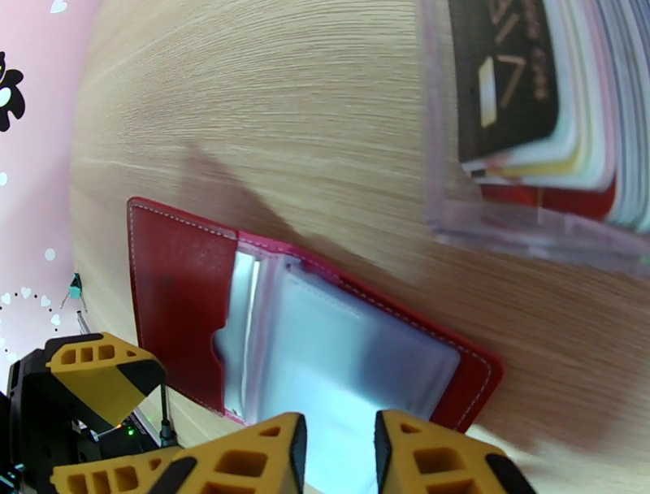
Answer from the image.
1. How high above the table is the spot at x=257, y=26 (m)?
0.000 meters
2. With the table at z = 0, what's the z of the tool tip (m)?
0.025 meters
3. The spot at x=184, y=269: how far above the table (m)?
0.023 meters
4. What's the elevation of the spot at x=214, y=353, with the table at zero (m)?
0.016 meters
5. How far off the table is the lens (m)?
0.089 meters
